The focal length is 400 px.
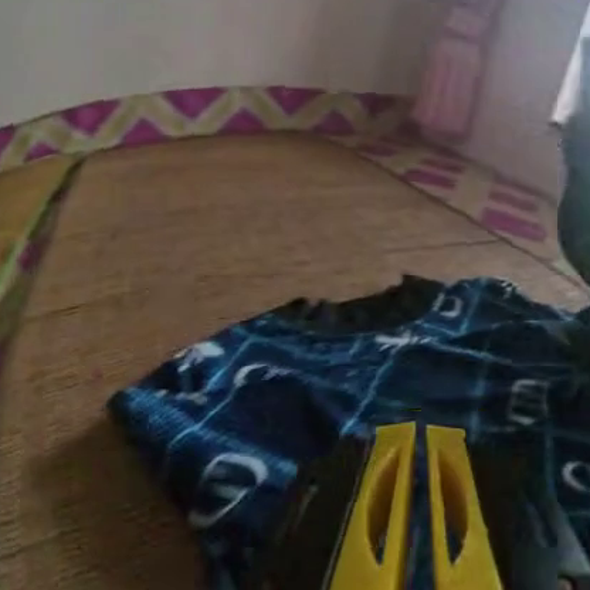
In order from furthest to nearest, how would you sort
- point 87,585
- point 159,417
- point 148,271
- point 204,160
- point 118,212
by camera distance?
1. point 204,160
2. point 118,212
3. point 148,271
4. point 159,417
5. point 87,585

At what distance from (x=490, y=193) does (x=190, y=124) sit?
54.93 inches

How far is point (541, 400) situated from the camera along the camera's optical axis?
444mm

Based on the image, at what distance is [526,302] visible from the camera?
2.113 ft

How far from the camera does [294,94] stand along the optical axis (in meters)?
2.04

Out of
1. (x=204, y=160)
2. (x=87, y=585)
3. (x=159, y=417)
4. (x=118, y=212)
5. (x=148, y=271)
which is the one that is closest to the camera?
(x=87, y=585)

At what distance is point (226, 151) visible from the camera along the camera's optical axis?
1.64 metres

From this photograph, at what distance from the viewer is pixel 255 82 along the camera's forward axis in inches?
77.21

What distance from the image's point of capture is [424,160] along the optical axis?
5.764ft

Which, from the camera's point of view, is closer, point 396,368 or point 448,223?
point 396,368

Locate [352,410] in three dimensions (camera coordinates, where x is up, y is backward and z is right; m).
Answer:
(-0.130, -0.443, 0.063)

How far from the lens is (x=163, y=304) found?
66.7 centimetres

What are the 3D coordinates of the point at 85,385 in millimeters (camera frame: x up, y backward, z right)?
(-96, -504, -281)

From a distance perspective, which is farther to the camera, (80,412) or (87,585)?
(80,412)

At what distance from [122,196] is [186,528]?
1.05 m

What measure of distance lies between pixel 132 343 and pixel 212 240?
35.7cm

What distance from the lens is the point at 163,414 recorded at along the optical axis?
41.6 cm

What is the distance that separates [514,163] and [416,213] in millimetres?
1045

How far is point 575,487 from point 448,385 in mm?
208

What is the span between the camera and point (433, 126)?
6.540ft

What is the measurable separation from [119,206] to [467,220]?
0.96 meters

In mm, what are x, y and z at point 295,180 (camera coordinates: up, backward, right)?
(359, -1296, -10)

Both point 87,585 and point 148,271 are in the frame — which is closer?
point 87,585
